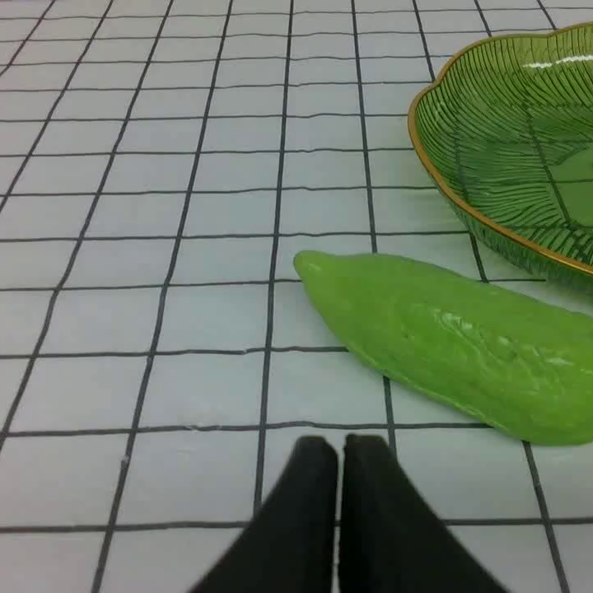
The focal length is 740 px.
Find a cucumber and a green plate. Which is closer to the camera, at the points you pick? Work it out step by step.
Cucumber: pixel (470, 349), depth ≈ 24.9 cm
Green plate: pixel (453, 148), depth ≈ 39.1 cm
Comparison: 24.9 < 39.1
Closer: cucumber
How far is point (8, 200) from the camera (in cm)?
38.3
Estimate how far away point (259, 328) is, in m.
0.312
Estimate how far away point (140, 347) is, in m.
0.304
